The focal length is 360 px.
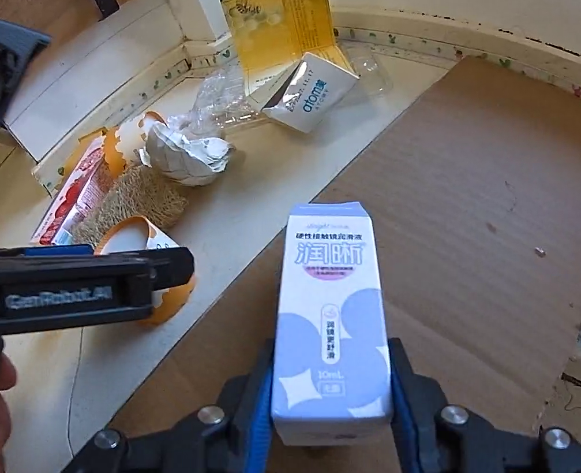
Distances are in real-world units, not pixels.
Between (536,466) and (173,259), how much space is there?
0.164 meters

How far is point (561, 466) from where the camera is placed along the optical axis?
4.4 cm

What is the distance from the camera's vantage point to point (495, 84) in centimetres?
23.4

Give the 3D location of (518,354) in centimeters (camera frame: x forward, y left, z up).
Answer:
(12.5, -9.9, -5.2)

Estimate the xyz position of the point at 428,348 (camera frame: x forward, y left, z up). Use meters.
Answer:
(0.142, -0.060, -0.049)

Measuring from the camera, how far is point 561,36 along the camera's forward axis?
0.190 m

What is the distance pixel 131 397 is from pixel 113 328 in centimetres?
6.1

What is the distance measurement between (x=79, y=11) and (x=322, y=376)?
17.46 inches

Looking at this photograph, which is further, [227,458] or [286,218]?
[286,218]

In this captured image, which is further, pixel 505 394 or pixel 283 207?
pixel 283 207

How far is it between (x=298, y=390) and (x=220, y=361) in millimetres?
88

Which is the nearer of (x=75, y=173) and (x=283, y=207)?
(x=283, y=207)

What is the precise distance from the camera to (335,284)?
0.383 ft

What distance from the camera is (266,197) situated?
0.794 ft

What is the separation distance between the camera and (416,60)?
0.298 metres

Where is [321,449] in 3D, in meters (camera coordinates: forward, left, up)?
(0.131, -0.011, -0.090)

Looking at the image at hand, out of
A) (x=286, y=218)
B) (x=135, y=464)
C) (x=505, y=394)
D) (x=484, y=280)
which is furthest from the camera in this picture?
(x=286, y=218)

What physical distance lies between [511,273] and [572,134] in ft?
0.440

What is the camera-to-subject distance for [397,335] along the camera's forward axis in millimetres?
151

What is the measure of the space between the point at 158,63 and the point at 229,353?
41.8cm

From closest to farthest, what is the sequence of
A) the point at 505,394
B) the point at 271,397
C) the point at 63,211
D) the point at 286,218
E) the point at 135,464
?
the point at 135,464
the point at 271,397
the point at 505,394
the point at 286,218
the point at 63,211

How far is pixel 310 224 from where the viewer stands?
136mm

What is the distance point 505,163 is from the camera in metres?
0.187
